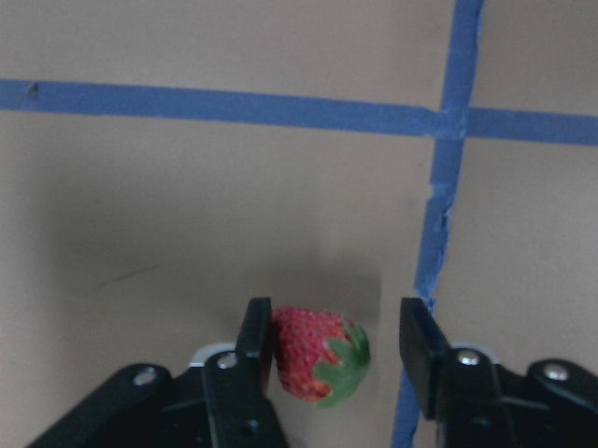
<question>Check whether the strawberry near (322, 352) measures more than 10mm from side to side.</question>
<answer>yes</answer>
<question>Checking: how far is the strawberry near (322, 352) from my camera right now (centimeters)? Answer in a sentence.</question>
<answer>The strawberry near (322, 352) lies at roughly 13.4cm from the camera.</answer>
